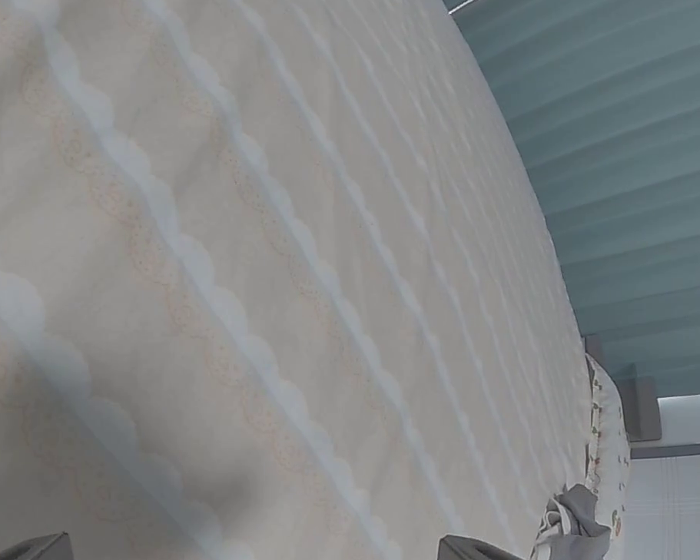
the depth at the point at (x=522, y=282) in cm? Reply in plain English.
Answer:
Around 68.0 centimeters.
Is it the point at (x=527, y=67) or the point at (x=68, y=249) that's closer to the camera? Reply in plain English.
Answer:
The point at (x=68, y=249) is closer to the camera.
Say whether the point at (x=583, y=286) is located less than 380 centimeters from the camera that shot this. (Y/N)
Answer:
Y.
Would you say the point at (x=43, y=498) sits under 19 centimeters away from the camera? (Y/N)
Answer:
Y.
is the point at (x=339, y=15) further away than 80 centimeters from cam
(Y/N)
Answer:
N.
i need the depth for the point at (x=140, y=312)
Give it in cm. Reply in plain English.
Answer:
14.3 centimeters or so.
